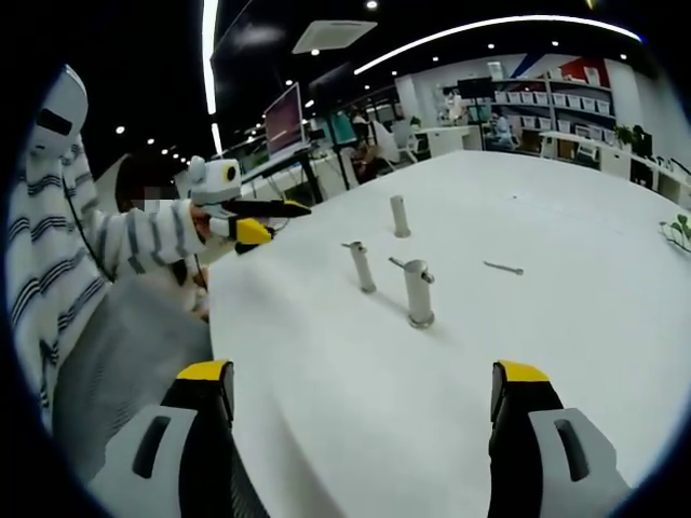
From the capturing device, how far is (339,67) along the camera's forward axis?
4.521 feet

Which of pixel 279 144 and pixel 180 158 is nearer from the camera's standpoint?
pixel 279 144

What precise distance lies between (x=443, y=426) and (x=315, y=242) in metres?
0.377

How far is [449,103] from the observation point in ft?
11.335

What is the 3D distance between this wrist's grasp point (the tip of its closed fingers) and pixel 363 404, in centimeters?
5.5

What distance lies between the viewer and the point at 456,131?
2.780 m

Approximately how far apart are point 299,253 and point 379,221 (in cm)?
16.3

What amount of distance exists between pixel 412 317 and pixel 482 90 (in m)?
4.020

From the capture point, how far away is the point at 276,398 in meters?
0.174

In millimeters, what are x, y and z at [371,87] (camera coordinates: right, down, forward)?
(391, -4469, 4549)

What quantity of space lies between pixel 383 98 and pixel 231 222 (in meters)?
6.205

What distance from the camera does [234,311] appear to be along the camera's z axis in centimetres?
31.0

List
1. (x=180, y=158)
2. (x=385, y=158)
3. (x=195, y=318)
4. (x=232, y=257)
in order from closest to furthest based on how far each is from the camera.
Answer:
(x=195, y=318)
(x=232, y=257)
(x=385, y=158)
(x=180, y=158)

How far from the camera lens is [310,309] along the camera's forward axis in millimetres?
272

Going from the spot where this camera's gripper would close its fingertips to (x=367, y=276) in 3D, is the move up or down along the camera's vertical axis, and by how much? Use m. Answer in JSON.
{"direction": "up", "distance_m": 0.048}

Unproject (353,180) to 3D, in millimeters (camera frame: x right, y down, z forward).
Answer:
(-29, -840, 2199)

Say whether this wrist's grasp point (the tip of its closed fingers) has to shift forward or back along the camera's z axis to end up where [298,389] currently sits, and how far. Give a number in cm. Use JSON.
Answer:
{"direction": "forward", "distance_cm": 5.4}

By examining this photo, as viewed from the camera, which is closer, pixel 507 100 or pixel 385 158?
pixel 385 158

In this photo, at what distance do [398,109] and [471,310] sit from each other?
251.62 inches

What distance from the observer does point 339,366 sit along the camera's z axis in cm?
19.3

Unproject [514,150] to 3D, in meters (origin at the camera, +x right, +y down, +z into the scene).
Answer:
(2.899, -2.096, 3.098)

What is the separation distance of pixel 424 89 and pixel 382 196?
18.811 feet

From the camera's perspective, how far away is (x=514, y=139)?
3135 mm

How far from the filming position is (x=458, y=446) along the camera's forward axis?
0.106 metres

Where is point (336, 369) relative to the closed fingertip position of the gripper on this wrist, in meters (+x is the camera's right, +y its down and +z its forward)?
(-0.022, 0.032, 0.064)

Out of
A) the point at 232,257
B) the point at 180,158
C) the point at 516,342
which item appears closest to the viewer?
the point at 516,342

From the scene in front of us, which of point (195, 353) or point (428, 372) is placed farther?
point (195, 353)
